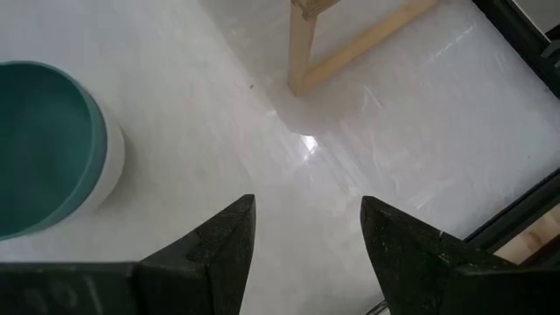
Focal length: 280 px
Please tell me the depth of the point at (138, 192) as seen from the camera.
30.4cm.
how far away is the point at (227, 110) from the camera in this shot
32.5cm.
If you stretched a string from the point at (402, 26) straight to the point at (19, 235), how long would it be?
41.4cm.
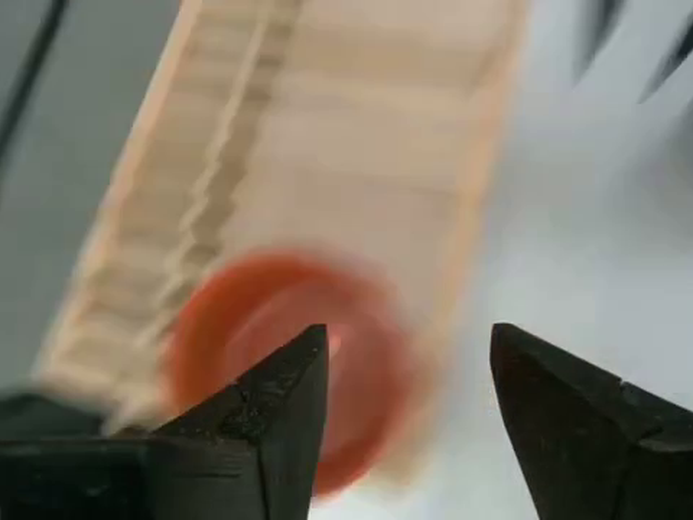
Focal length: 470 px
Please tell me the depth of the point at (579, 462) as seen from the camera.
6.8cm.
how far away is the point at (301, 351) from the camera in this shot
8.9cm.
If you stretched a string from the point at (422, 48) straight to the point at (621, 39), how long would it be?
22.7cm.
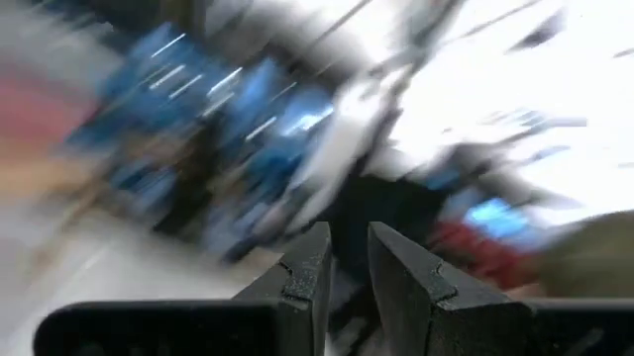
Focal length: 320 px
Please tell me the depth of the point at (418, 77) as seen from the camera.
139.5cm.
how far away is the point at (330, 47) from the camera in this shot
139.5cm.
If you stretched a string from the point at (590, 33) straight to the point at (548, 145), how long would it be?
48.6cm.
